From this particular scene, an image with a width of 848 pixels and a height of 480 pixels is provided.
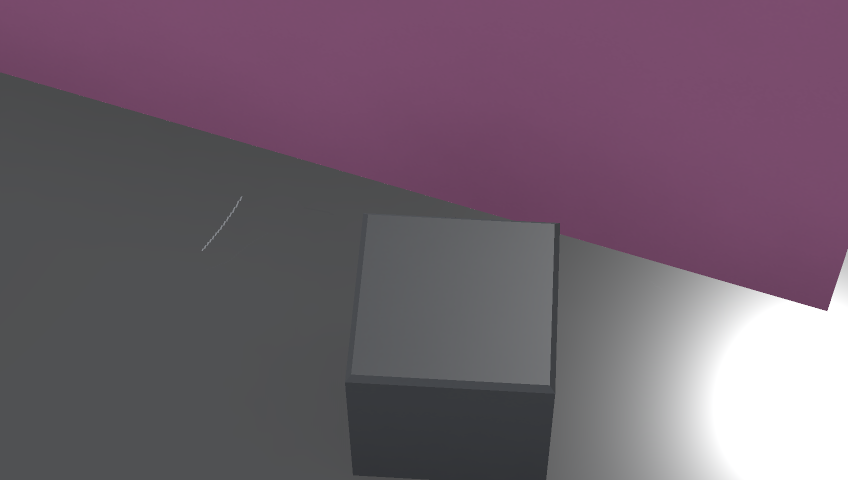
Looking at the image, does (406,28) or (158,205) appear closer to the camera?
(406,28)

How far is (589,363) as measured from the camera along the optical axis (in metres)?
0.364

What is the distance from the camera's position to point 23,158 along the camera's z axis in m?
0.396

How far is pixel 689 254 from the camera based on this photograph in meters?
0.372

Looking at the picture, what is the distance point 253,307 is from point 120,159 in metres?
0.051

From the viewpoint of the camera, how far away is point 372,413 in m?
0.327

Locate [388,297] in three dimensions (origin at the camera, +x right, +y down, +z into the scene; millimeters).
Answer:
(-7, 11, 328)

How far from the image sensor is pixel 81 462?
35.1cm

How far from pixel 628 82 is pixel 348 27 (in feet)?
0.191

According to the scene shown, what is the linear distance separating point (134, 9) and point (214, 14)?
0.066 ft

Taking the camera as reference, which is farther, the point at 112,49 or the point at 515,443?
the point at 112,49

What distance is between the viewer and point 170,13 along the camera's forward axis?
370 millimetres

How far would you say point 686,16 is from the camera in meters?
0.316

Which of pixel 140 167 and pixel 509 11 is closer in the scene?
pixel 509 11

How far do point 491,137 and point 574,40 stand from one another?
3.9 centimetres

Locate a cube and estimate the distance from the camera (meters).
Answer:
(453, 348), 0.321 meters

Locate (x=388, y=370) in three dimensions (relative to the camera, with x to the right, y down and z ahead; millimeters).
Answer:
(-6, 24, 319)

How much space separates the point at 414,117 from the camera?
0.368 m
